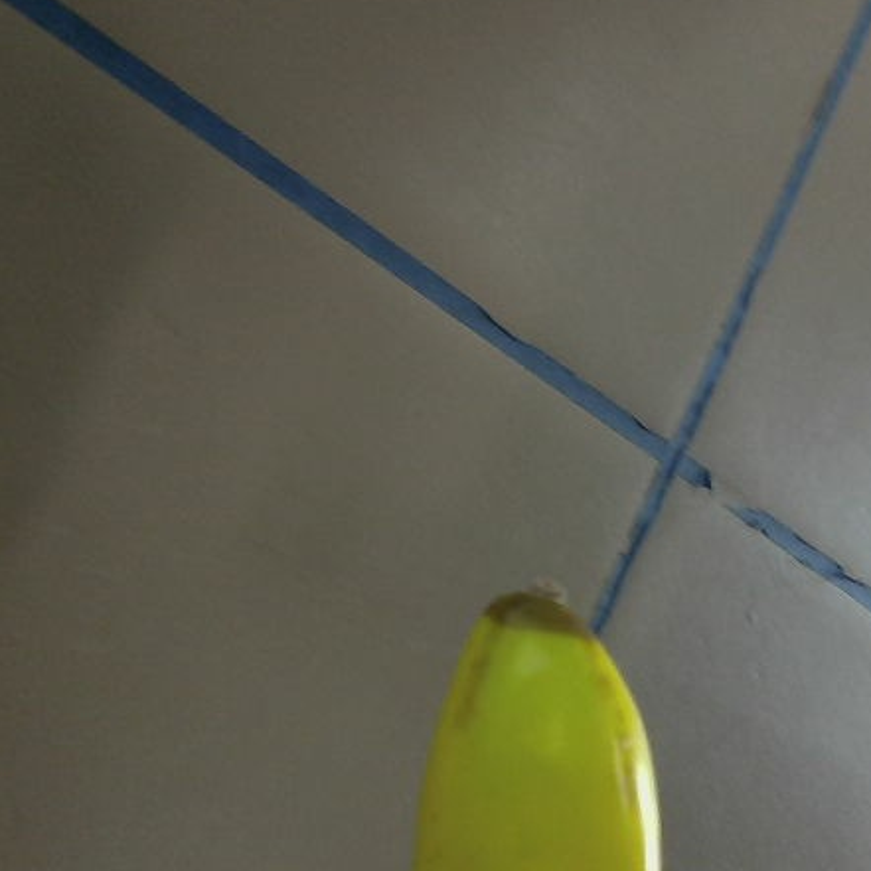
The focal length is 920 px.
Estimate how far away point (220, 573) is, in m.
0.320
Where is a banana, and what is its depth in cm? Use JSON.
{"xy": [540, 820], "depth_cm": 14.0}
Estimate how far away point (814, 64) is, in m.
0.423
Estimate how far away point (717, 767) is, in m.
0.435
